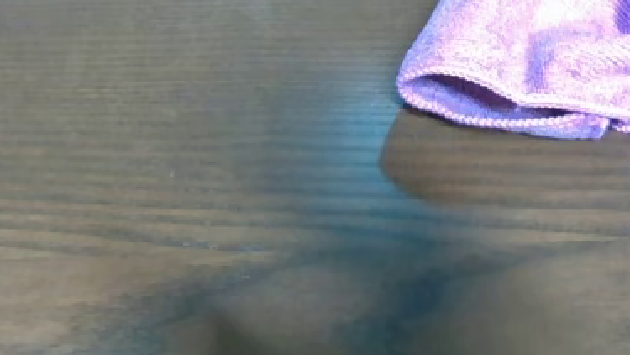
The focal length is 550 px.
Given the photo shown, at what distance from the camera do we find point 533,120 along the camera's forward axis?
0.234m

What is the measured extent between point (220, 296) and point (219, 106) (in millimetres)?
86

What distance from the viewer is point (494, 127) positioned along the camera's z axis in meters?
0.237

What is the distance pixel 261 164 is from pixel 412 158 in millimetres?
62

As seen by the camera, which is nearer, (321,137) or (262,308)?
(262,308)

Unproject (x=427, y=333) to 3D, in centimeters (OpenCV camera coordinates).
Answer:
(4.0, 5.6, 19.6)

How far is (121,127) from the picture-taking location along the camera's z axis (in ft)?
0.769

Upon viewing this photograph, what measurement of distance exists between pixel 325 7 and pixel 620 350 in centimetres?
19.0

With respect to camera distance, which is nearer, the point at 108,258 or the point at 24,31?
the point at 108,258

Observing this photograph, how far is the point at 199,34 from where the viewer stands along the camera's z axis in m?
0.261

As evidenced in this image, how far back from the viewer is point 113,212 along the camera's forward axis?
214 mm

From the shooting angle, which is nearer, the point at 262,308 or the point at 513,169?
the point at 262,308

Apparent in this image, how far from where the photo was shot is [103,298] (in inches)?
7.76

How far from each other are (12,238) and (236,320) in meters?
0.097

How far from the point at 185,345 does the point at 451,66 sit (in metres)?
0.145

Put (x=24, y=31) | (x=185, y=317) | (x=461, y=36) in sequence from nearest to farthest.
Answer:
(x=185, y=317) → (x=461, y=36) → (x=24, y=31)

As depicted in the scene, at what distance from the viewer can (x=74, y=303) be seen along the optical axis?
7.71 inches

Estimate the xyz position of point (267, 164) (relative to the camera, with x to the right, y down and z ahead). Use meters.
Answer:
(-0.020, -0.005, 0.227)

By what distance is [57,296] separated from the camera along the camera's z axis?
19.7 centimetres

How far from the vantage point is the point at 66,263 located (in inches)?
8.01

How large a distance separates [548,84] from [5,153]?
0.231 meters

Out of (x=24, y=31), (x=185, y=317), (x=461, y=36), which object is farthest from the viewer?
(x=24, y=31)

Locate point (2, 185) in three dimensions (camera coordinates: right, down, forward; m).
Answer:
(-0.132, 0.003, 0.219)
